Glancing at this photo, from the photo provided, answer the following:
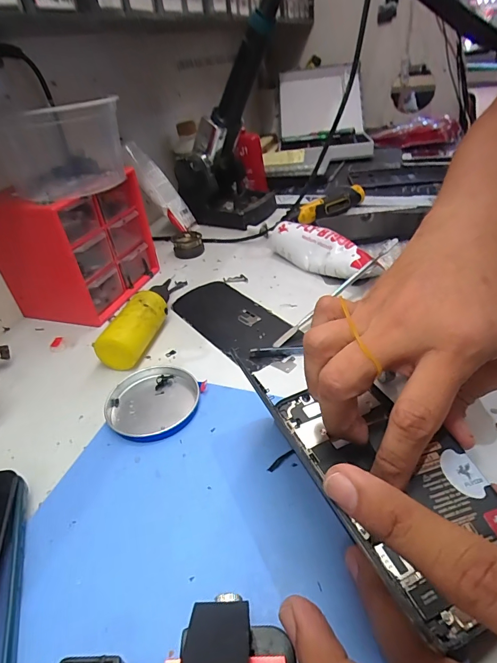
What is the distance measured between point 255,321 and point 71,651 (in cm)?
25.7

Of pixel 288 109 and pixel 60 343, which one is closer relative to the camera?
pixel 60 343

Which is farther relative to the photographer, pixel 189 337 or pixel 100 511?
pixel 189 337

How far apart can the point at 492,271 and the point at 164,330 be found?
0.862ft

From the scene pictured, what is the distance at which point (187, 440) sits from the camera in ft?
0.82

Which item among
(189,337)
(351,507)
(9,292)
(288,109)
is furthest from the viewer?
(288,109)

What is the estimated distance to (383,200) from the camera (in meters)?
0.58

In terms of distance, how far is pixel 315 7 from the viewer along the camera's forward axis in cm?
85.7

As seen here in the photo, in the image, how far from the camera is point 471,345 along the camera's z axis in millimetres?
182

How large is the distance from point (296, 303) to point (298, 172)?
0.37 meters

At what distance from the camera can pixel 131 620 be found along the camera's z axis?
0.17 metres

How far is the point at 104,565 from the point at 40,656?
0.04m

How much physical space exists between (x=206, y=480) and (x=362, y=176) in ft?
2.04

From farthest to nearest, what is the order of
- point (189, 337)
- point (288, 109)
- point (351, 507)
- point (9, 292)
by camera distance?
point (288, 109) → point (9, 292) → point (189, 337) → point (351, 507)

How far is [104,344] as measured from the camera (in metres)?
0.31

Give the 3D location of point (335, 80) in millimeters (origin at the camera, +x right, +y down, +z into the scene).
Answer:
(233, -675, 1029)

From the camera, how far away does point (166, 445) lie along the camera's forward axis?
9.77 inches

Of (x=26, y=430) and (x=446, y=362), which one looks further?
(x=26, y=430)

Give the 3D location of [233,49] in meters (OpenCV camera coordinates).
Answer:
(-0.033, -0.638, 0.867)

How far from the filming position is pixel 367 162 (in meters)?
0.75

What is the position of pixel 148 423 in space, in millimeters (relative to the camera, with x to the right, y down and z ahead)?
(-69, 63, 264)

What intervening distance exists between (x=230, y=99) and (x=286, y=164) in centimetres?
17.9

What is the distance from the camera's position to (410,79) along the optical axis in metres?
0.96
